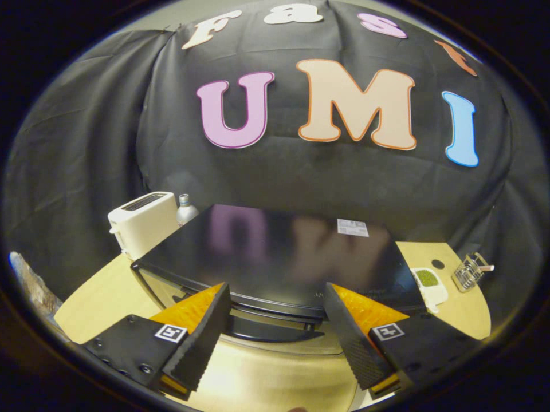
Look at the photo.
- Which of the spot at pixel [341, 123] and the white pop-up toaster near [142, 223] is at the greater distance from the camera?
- I'd go with the spot at pixel [341, 123].
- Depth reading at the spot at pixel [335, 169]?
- I'd say 0.515 meters.
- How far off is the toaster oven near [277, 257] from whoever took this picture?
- About 0.191 meters.
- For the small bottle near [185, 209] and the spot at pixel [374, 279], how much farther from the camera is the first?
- Depth difference is 0.255 meters.
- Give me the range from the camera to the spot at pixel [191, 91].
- It's 0.508 meters away.
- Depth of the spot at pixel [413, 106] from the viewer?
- Estimated at 0.356 meters.
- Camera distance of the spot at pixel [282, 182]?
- 0.579 meters.
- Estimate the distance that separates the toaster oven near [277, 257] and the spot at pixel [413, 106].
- About 0.591 meters, straight-line.
